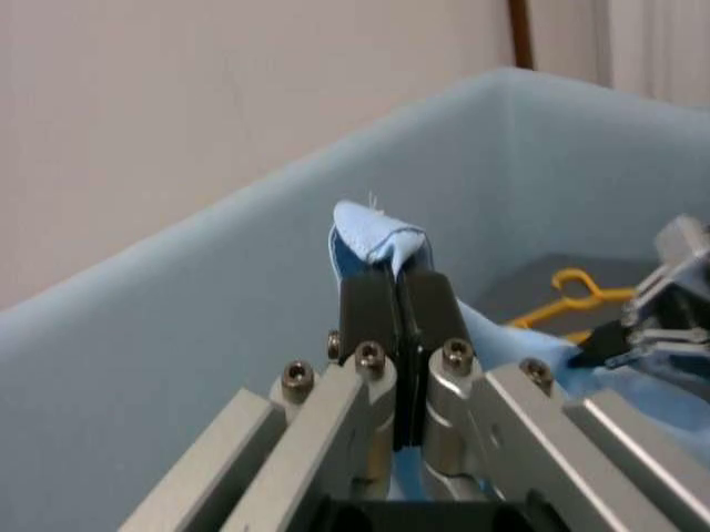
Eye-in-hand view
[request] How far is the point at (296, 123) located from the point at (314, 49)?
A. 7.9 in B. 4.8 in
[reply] B
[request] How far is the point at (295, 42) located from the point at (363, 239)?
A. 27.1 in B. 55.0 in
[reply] A
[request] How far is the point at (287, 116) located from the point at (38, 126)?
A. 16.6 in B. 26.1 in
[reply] A
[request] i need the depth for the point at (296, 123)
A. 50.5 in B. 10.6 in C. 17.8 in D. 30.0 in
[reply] D
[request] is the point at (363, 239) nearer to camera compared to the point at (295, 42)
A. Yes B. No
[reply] A
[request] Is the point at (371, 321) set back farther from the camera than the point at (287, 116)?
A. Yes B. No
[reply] B
